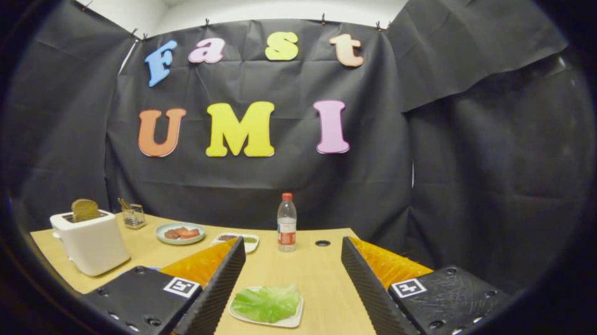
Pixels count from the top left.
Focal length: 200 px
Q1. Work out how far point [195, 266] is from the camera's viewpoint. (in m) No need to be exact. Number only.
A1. 0.09

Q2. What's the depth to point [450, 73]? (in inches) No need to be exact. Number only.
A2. 21

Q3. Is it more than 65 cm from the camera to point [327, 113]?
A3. Yes

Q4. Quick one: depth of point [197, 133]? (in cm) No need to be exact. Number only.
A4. 97

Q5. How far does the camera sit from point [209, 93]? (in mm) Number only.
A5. 976

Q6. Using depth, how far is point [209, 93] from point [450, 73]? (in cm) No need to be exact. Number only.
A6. 120

